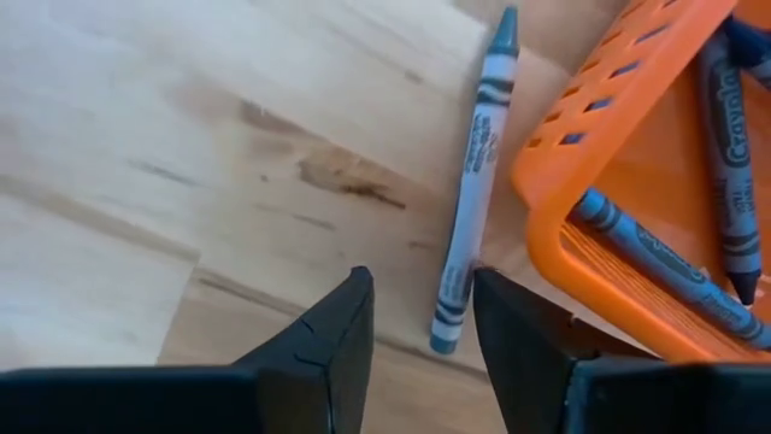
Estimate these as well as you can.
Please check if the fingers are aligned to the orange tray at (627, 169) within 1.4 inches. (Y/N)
N
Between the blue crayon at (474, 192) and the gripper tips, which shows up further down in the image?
The gripper tips
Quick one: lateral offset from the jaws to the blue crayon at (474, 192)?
Right by 1.1 centimetres
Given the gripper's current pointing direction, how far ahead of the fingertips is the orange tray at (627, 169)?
1.1 centimetres
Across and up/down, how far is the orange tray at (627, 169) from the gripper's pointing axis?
Right by 5.4 centimetres, up by 3.0 centimetres
